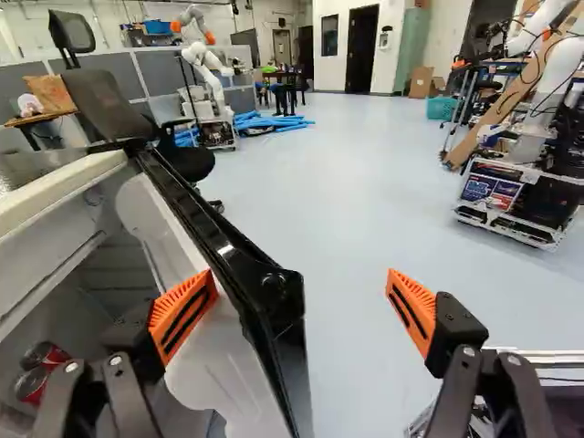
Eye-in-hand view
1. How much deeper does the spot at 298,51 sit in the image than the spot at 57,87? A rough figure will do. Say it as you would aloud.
Five hundred fifty-nine centimetres
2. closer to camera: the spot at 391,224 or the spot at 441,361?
The spot at 441,361
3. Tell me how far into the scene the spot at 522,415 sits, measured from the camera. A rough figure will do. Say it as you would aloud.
Eight centimetres
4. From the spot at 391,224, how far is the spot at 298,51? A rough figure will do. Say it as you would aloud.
Eight hundred fifty-seven centimetres
